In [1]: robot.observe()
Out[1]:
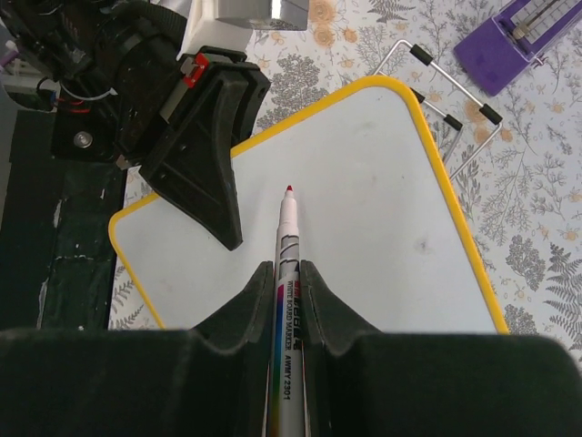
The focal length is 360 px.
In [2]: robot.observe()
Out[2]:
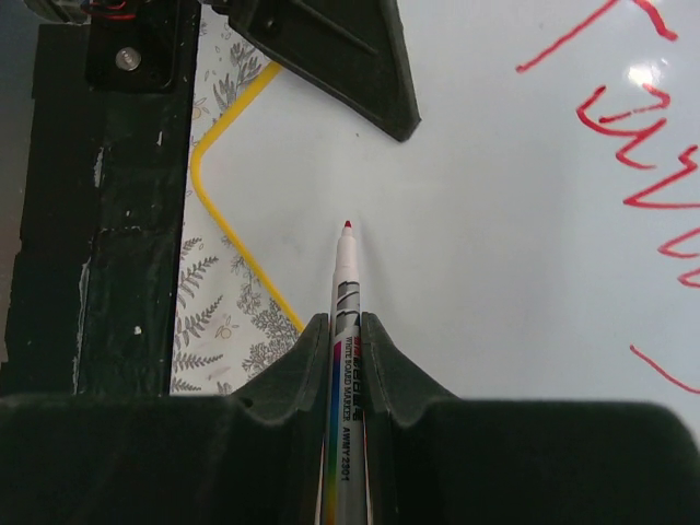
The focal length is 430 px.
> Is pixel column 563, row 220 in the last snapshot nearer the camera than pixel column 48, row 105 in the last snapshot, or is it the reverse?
pixel column 563, row 220 in the last snapshot
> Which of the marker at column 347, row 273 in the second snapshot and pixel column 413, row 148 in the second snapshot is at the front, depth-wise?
the marker at column 347, row 273 in the second snapshot
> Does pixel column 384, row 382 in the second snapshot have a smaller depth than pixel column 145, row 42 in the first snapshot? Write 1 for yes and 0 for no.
1
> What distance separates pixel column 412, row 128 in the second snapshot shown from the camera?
about 0.179 m
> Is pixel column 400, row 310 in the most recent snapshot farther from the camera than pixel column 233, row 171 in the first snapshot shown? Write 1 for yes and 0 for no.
0
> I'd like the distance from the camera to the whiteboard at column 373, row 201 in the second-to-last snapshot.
about 0.217 m
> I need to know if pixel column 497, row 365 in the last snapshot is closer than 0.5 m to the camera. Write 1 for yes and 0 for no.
1
